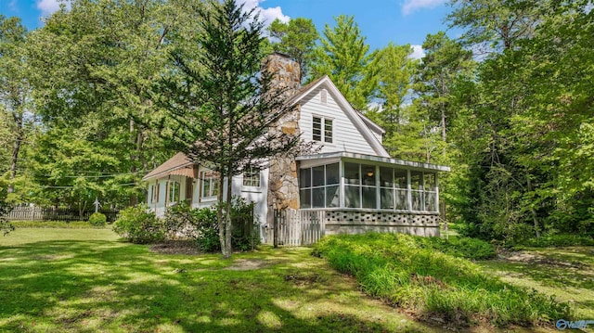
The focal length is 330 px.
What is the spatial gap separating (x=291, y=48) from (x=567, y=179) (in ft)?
103

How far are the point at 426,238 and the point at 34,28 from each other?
1418 inches

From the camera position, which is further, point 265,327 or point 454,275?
point 454,275

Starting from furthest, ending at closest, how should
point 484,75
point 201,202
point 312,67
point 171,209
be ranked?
point 312,67 > point 201,202 > point 171,209 > point 484,75

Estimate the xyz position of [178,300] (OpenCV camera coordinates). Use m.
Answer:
(-1.78, 2.03, 4.97)

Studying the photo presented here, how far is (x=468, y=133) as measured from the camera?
2059cm

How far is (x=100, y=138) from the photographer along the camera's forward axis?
28.1m

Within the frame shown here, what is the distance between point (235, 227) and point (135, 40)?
21719 mm

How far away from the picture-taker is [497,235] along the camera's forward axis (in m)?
17.2

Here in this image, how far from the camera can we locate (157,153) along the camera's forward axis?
2927 cm

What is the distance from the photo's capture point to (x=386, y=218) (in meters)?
15.2

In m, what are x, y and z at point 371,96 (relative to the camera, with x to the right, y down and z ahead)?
(7.03, -6.55, 31.02)

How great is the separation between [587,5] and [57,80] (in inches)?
1192

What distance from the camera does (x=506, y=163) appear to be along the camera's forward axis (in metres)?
18.2

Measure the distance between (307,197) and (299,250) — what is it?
4.79 metres

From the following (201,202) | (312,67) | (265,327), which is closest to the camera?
(265,327)

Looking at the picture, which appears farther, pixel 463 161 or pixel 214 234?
pixel 463 161

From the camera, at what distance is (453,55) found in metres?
27.3

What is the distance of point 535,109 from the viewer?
26.2 ft

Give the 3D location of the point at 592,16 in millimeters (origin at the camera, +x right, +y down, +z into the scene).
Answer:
(5775, -2938, 6441)

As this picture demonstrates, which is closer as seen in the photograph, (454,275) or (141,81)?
(454,275)

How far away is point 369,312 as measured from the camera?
466cm

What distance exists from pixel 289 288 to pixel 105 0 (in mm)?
29955
